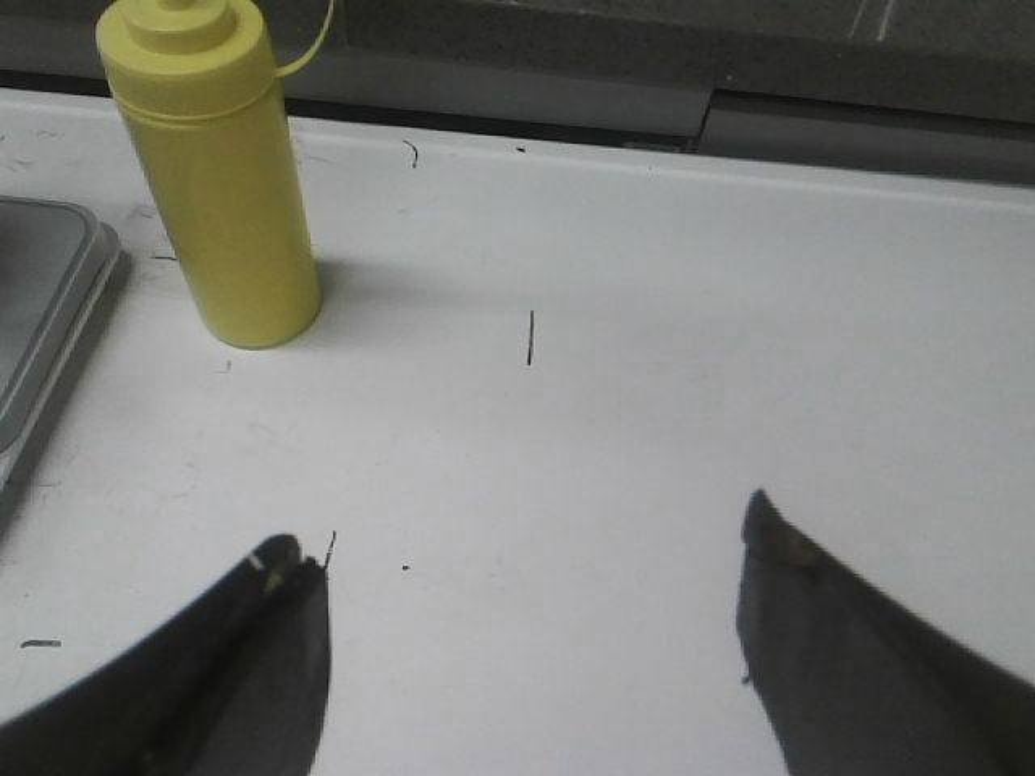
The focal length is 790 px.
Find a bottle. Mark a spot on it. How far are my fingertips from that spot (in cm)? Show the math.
Where the fingertips would meet: pixel (533, 587), depth ≈ 11.7 cm
Bottle: pixel (191, 71), depth ≈ 28.3 cm
Ahead = object depth - fingertip depth = 28.3 - 11.7 = 16.6 cm
Right of the fingertips ≈ -11.6 cm
Down from the fingertips ≈ -13.7 cm
Straight-line distance = sqrt(ahead^2 + right^2 + down^2) = sqrt(16.6^2 + (-11.6)^2 + (-13.7)^2) = 24.5 cm
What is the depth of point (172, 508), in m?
0.360
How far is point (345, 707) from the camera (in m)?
0.317
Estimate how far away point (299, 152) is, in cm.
50.3
